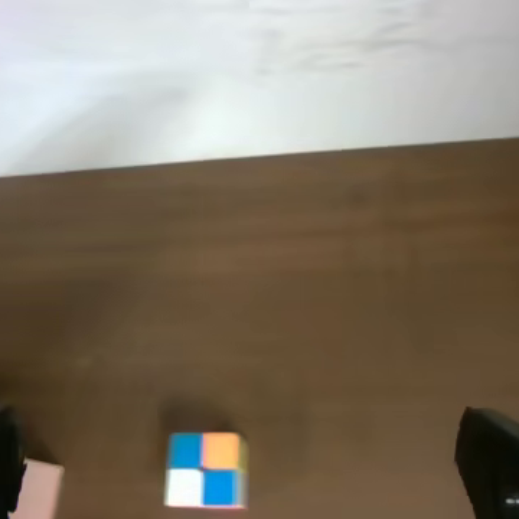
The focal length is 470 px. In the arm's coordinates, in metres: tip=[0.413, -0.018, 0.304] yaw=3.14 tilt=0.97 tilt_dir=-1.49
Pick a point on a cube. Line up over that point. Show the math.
Cube: pixel (206, 463)
Going straight down, the gripper lands at: (292, 508)
Error right in the image ≈ -0.059 m
Error up in the image ≈ 0.026 m
Image right, in the arm's axes = (cos(yaw), sin(yaw)) = (cos(3.14), sin(3.14)) = (-1.000, 0.002)
Image up, in the arm's axes = (-sin(yaw), cos(yaw)) = (-0.002, -1.000)
Move = error right × image right + error up × image up = -0.059 × (-1.000, 0.002) + 0.026 × (-0.002, -1.000) = (0.059, -0.026) m
Target = tip + move = (0.413, -0.018) + (0.059, -0.026) = (0.472, -0.044) m
Length of the move = √(0.059² + (-0.026)²) = 0.064 m
Already lined up (within 0.02 m)? 0.064 ≥ 0.02, so no
